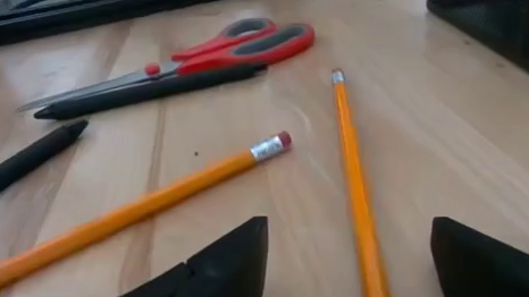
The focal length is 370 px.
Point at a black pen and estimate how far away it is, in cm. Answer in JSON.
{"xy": [111, 99], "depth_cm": 21.5}
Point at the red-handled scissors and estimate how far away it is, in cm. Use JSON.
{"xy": [252, 41], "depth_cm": 24.2}
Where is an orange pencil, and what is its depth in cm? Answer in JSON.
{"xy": [93, 230], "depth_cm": 13.5}
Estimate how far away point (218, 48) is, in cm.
23.7
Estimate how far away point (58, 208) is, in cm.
15.6
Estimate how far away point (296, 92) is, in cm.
20.6
